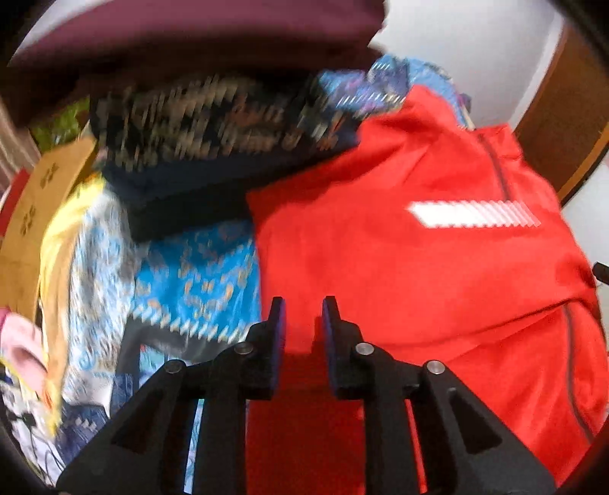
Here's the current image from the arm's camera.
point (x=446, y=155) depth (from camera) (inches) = 8.9
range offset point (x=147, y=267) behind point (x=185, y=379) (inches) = 5.5
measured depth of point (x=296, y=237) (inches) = 7.9
